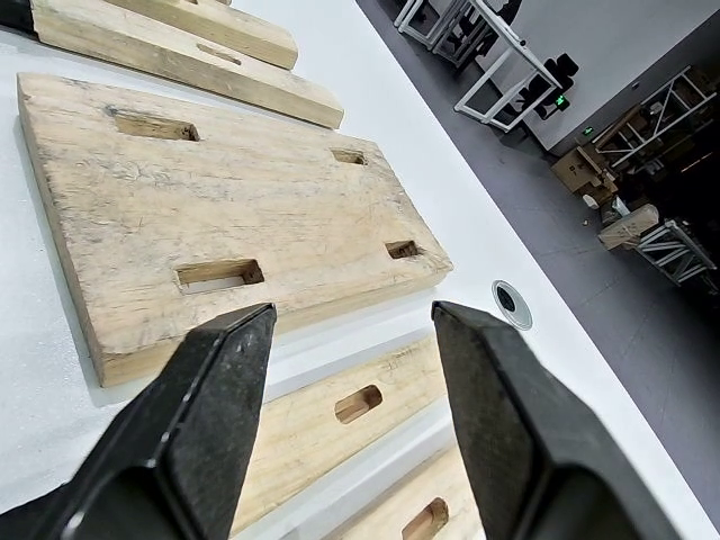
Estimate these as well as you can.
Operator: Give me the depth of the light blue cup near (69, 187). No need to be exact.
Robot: not in the image
